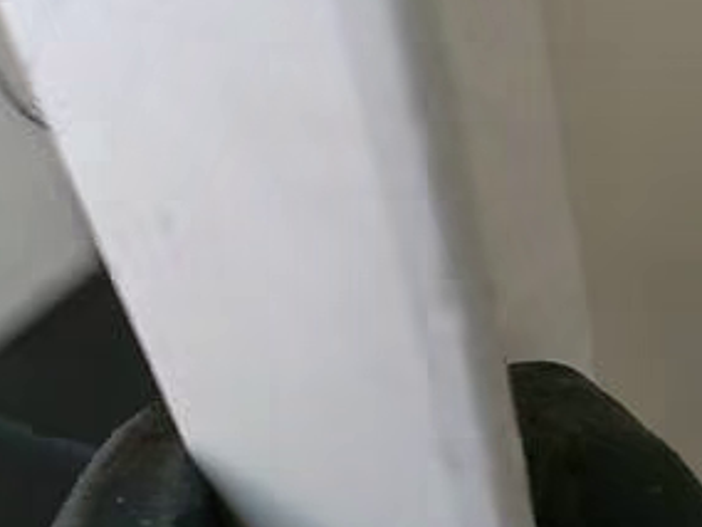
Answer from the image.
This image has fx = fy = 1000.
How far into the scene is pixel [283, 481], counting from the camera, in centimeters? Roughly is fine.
7 cm.
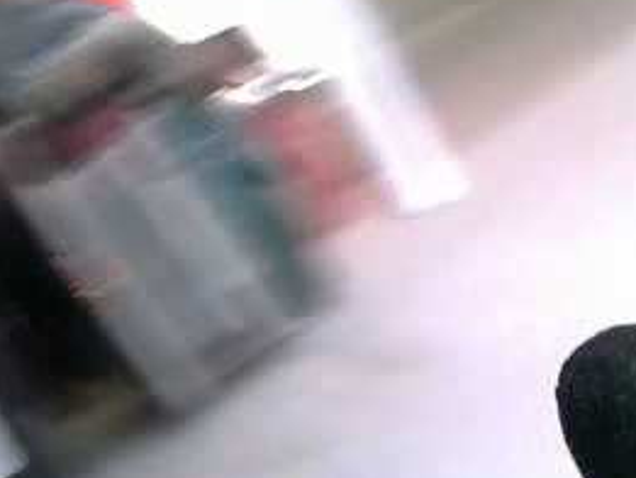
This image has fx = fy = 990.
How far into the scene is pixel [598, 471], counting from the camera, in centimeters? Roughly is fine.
10 cm.
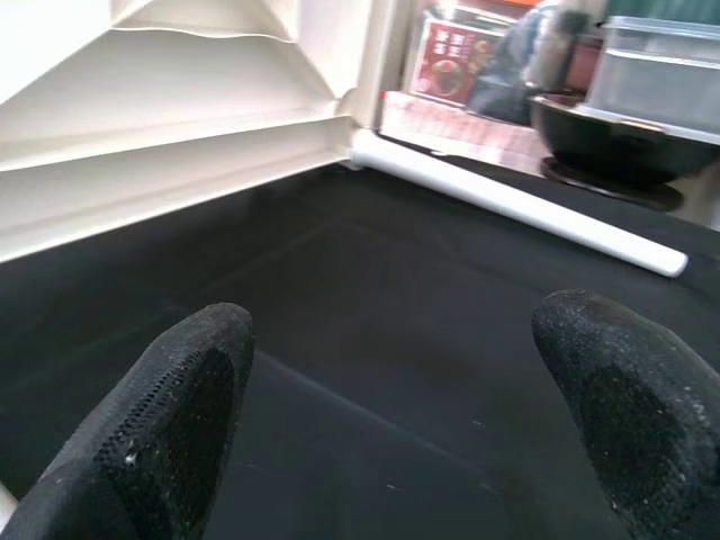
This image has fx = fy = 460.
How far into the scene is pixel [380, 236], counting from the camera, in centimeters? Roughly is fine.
41 cm.
